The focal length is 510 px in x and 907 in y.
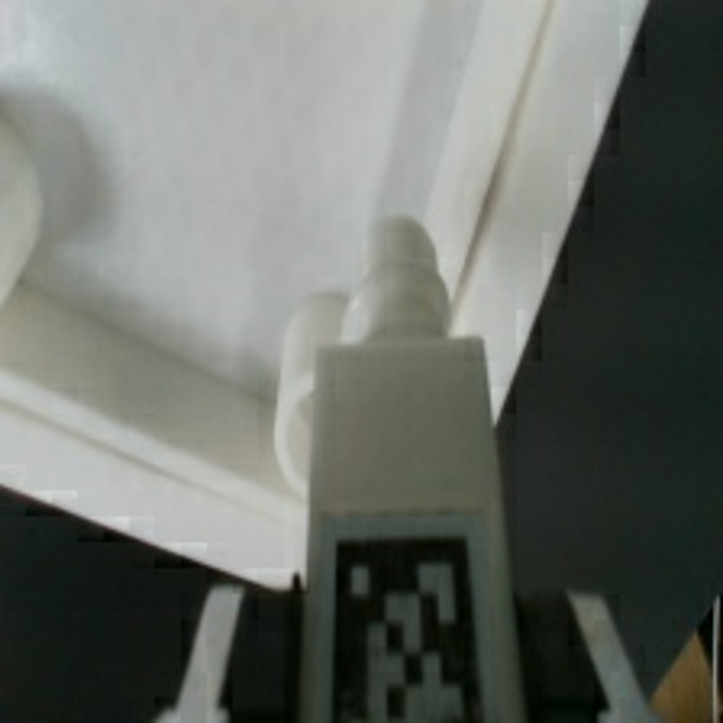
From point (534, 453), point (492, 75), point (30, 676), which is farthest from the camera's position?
point (30, 676)

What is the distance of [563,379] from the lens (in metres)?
0.19

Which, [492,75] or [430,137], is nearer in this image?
[492,75]

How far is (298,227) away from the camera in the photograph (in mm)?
167

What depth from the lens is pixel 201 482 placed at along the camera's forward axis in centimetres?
16.7

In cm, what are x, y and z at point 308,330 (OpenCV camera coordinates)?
(-1.9, -0.5, 16.3)

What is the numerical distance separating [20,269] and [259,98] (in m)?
0.08

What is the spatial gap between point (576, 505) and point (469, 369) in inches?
6.03

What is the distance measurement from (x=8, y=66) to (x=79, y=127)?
0.069 feet

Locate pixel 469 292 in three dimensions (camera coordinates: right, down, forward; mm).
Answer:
(30, -10, 146)

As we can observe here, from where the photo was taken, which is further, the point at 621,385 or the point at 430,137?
the point at 621,385

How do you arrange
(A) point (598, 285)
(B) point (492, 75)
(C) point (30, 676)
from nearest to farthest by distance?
(B) point (492, 75) < (A) point (598, 285) < (C) point (30, 676)

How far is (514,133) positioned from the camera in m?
0.13

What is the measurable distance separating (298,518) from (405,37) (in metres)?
0.09

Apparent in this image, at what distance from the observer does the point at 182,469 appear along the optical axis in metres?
0.17

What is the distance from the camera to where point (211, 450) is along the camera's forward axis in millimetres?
167

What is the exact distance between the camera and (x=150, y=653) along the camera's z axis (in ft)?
0.80

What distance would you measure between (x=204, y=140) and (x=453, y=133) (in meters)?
0.08

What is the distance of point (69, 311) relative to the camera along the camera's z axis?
6.80 inches

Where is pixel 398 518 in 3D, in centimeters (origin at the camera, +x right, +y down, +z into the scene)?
(0.5, 1.3, 7.5)

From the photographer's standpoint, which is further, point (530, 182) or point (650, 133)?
point (650, 133)

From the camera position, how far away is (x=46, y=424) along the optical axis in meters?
0.16

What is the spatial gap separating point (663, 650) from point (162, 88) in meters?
0.26
